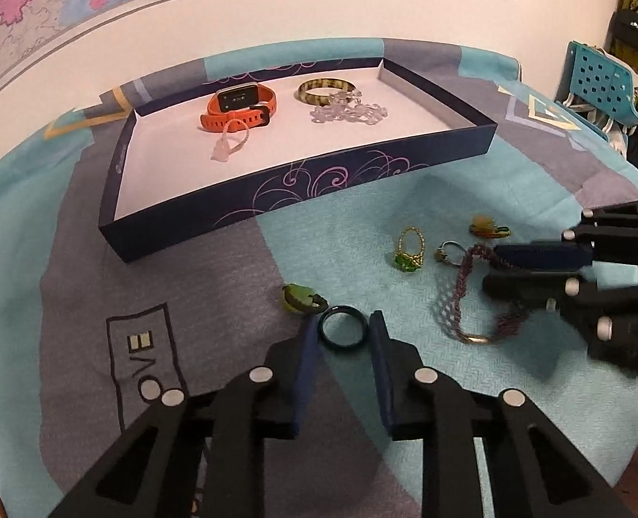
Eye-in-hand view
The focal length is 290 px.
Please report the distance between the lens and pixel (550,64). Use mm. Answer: about 465 mm
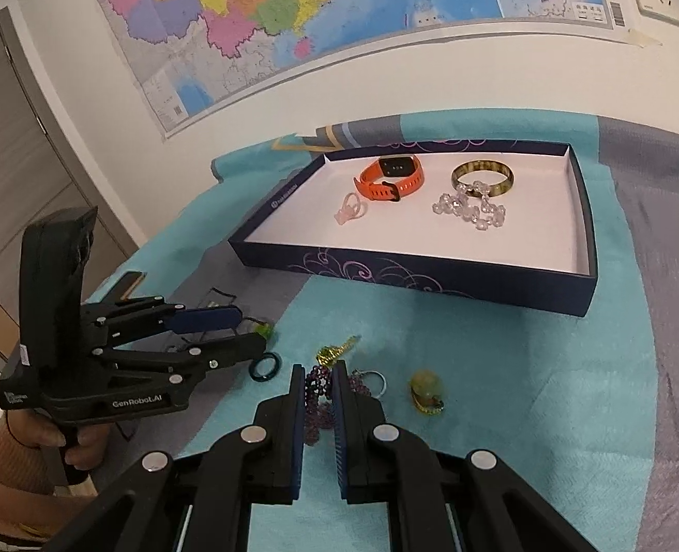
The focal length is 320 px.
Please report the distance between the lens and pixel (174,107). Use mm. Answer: about 584 mm
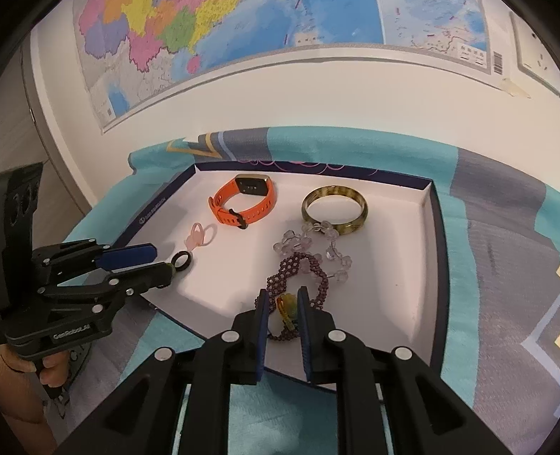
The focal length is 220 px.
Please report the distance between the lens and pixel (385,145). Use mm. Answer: about 225 mm
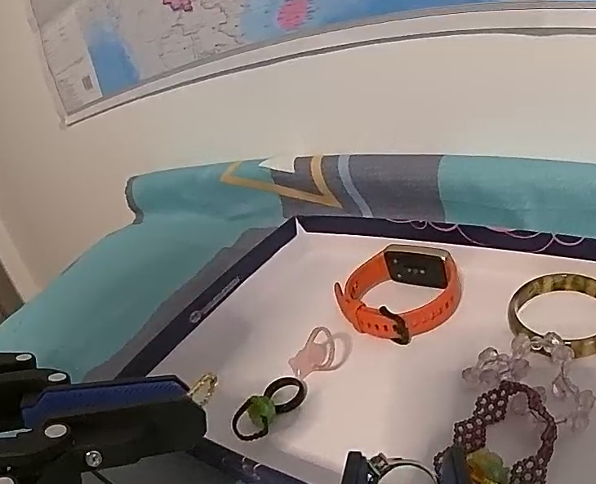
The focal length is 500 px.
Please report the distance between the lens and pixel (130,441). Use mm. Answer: about 136 mm
